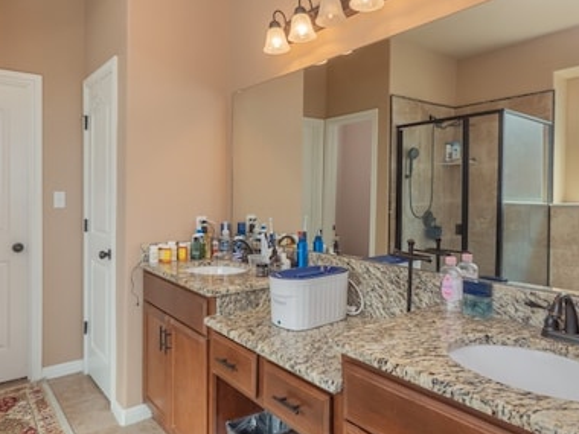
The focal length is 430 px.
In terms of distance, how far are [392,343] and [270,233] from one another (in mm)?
1397

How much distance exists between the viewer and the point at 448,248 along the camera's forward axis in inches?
62.0

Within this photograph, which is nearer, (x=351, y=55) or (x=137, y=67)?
(x=351, y=55)

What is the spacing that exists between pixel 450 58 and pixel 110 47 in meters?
2.04

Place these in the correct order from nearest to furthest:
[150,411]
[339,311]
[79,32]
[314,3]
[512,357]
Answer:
[512,357] → [339,311] → [314,3] → [150,411] → [79,32]

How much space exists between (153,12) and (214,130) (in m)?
0.75

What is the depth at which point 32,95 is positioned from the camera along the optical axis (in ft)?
9.66

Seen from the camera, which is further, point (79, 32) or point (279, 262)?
point (79, 32)

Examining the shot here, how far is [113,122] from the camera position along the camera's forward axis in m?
2.55

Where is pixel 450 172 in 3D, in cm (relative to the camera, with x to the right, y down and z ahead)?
(61, -17, 160)

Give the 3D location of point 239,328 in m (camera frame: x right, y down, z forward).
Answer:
(-0.18, 0.42, 1.68)

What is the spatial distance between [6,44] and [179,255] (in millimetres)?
1815

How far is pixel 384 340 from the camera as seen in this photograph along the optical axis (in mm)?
1162

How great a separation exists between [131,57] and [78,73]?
91 cm

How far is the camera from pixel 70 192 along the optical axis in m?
3.09

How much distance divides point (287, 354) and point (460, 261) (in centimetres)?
68

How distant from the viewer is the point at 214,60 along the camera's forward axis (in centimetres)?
274

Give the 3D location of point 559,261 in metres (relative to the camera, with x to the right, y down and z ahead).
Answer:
(0.82, 0.13, 1.29)

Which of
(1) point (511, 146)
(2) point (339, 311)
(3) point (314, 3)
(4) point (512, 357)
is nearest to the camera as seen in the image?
(4) point (512, 357)

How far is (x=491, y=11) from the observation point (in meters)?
1.40

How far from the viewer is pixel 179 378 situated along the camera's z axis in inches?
83.7

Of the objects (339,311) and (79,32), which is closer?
(339,311)

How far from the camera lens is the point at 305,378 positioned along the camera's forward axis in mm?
1311
